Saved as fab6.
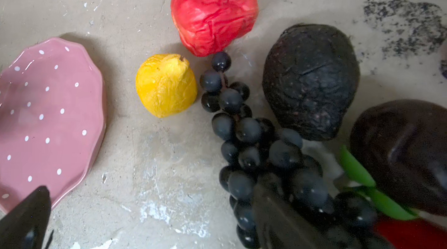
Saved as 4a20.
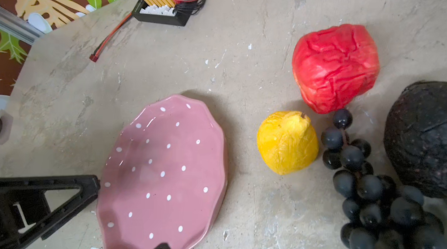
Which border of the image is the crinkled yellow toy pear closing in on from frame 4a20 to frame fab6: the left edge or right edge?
left edge
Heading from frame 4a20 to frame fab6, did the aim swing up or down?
down
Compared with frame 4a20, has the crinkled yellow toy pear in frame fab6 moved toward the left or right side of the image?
left
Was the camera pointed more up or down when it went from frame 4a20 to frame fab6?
down
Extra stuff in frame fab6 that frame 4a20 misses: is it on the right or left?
right
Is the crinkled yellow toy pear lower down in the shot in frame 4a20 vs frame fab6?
yes
